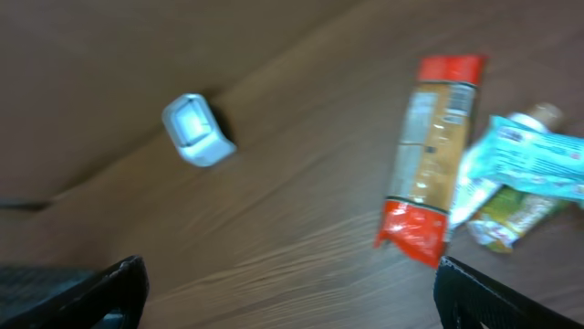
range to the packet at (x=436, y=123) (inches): 15.8
